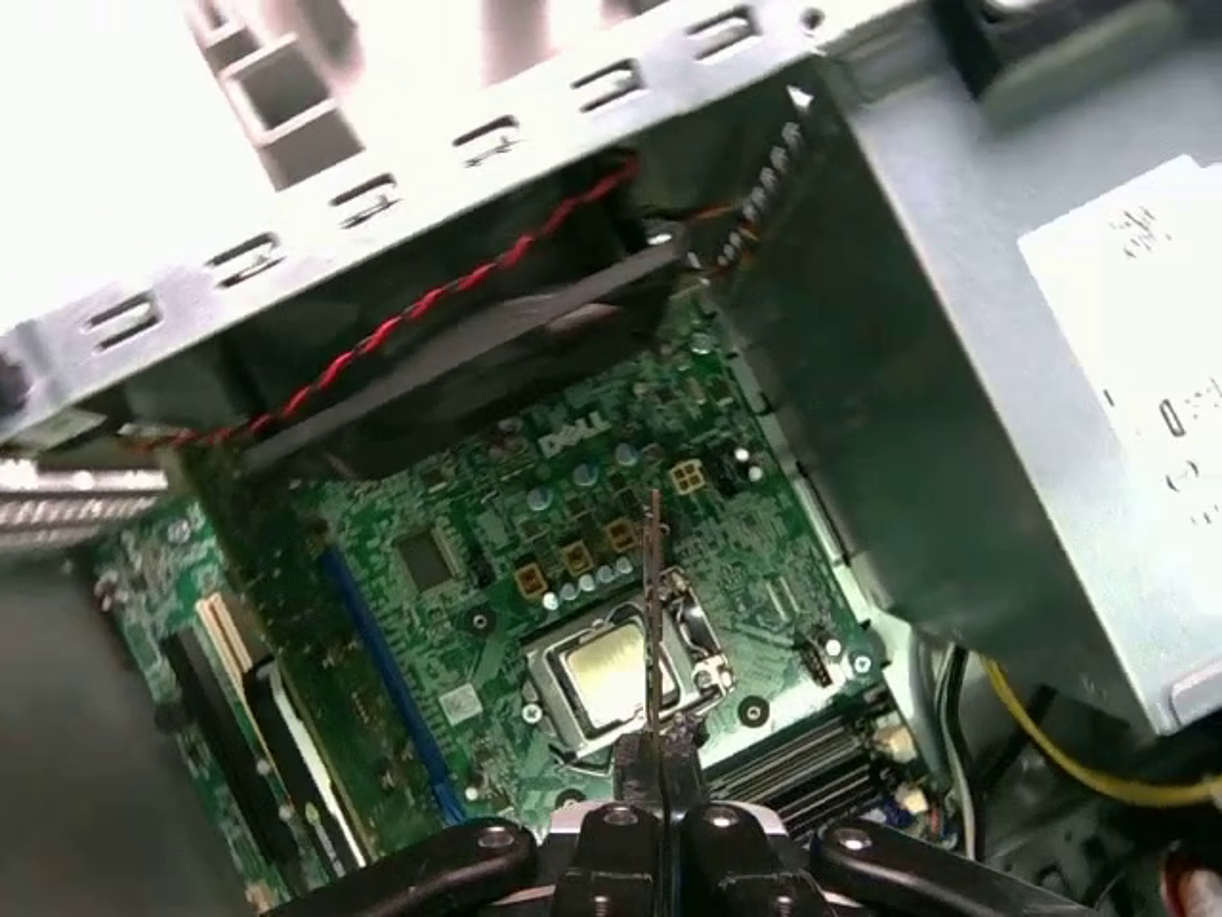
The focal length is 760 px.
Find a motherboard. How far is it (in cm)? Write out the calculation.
Pixel: (401, 654)
Edge pixels: (187, 761), (826, 560)
Apparent size = sqrt((826 - 187)^2 + (761 - 560)^2) = 670 px
Actual size ≈ 24.6 cm
Distance from the camera = focal length * actual size / apparent size = 760 * 24.6 / 670 = 27.9 cm
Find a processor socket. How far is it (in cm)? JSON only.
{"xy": [587, 660], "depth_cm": 27.3}
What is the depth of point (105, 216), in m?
0.293
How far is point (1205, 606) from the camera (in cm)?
13.9
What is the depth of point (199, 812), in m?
0.272
